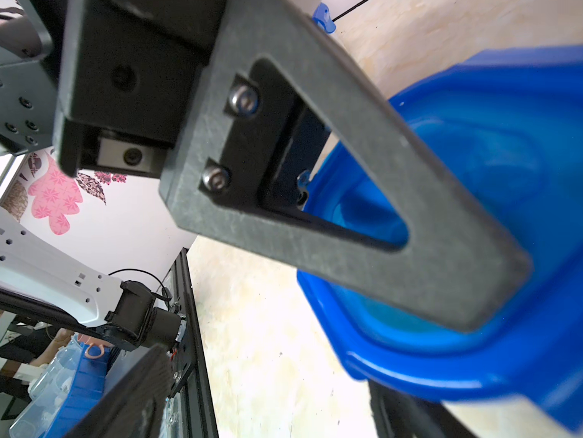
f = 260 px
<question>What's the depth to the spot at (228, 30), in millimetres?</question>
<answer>65 mm</answer>
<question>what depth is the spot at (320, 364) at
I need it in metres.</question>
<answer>0.249 m</answer>
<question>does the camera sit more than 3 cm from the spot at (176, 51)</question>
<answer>yes</answer>
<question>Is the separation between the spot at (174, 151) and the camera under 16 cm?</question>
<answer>yes</answer>
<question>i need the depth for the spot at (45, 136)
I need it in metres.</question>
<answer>0.139 m</answer>
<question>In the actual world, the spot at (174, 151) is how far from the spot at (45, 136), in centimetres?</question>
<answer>12.5 cm</answer>
